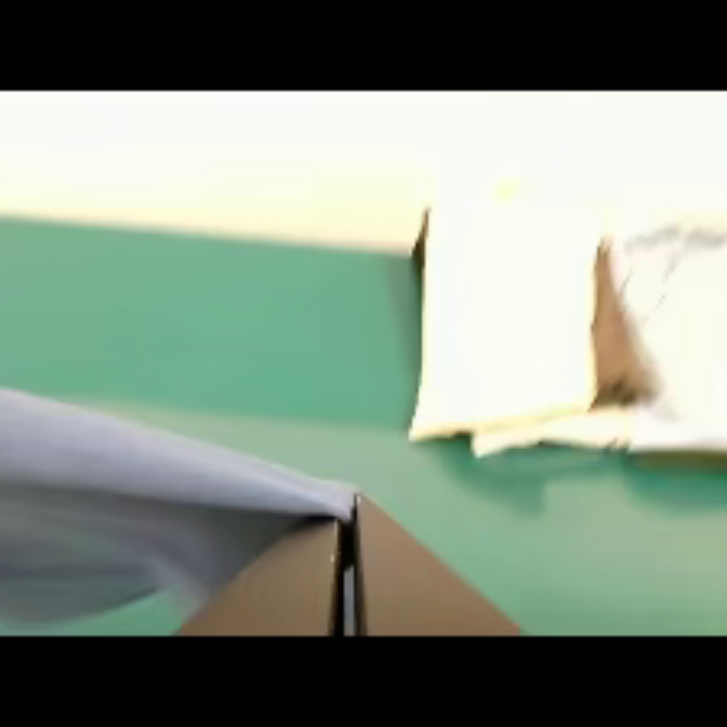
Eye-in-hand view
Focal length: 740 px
The camera depth at the spot at (306, 589) is 12 centimeters.
Judging by eye, the spot at (222, 115) is 73 centimeters from the camera.
The spot at (381, 553) and the spot at (306, 589) are 2 centimeters apart.
The spot at (296, 520) appears at a camera distance of 15 centimeters.
